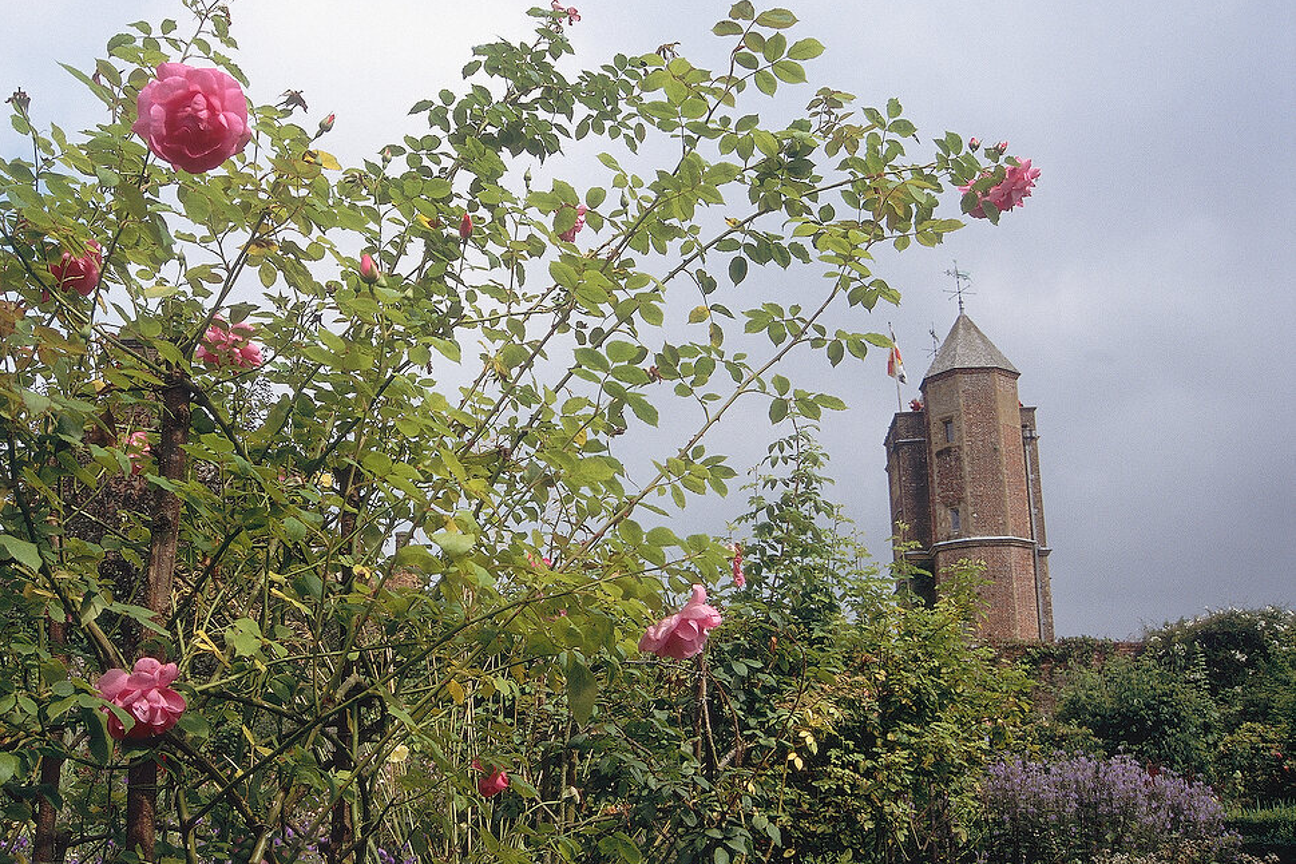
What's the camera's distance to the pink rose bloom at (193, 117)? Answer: approximately 105.3 centimetres
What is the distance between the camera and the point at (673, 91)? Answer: approximately 119.3 centimetres
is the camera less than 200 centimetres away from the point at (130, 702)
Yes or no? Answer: yes
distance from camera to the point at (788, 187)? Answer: approximately 125.6 centimetres
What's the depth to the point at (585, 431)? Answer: approximately 112.0 centimetres
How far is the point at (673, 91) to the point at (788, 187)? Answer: approximately 15.8 centimetres
